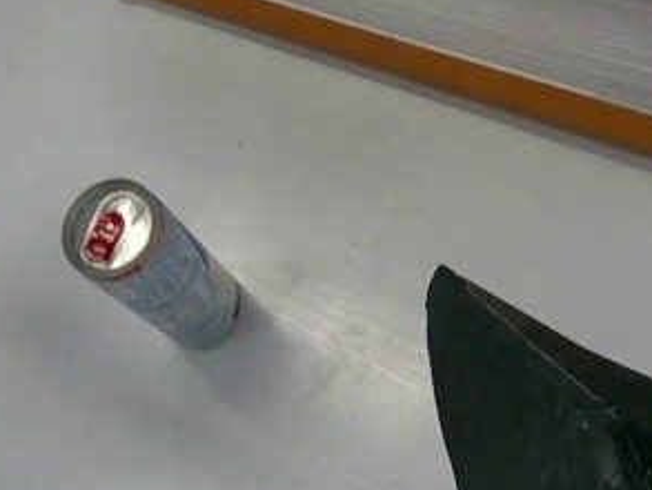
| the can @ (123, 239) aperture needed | 5.0 cm |
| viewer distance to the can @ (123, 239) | 41.7 cm |
